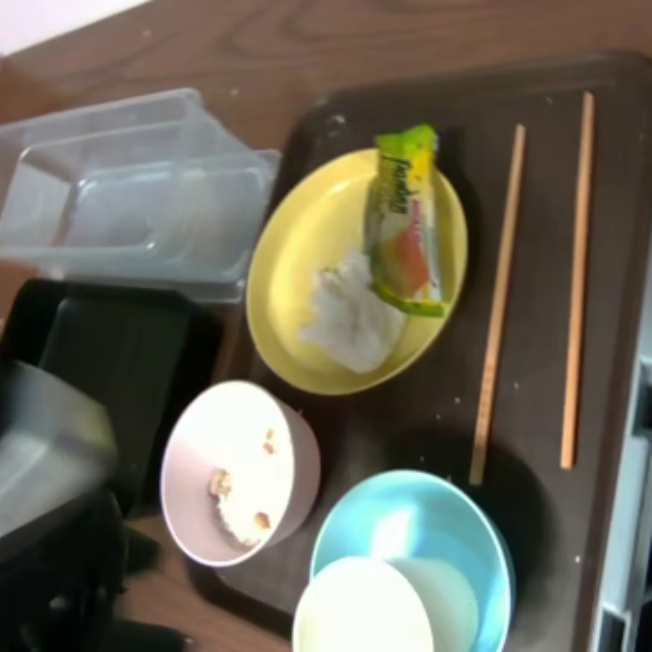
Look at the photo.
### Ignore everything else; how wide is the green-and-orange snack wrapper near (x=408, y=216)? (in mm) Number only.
50

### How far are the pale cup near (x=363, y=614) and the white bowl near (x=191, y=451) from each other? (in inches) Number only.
8.2

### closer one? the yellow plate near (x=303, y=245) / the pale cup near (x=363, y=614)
pale cup

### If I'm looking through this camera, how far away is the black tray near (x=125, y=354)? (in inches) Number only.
21.4

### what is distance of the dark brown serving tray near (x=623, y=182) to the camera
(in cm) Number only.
35.1

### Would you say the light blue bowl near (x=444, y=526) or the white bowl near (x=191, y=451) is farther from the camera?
white bowl

